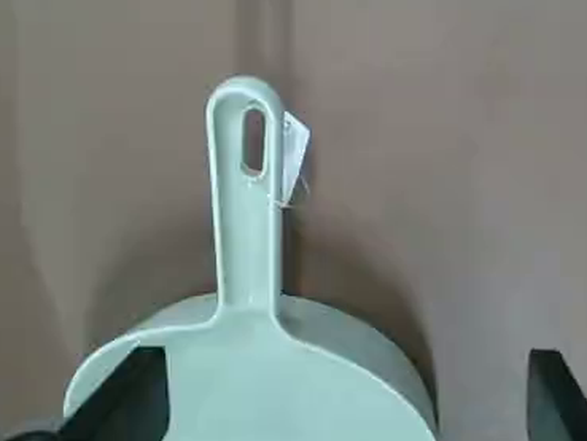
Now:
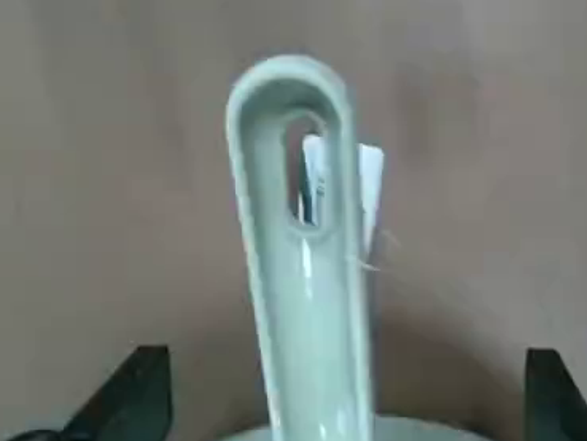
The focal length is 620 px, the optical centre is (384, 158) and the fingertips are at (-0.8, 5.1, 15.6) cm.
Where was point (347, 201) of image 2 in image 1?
[271, 168]
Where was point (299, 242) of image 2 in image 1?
[246, 183]
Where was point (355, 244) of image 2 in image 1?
[275, 191]
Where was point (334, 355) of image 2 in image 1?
[260, 252]
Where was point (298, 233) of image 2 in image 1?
[245, 177]
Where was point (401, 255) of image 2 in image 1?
[321, 198]
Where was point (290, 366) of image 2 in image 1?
[233, 254]
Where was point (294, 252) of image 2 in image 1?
[241, 188]
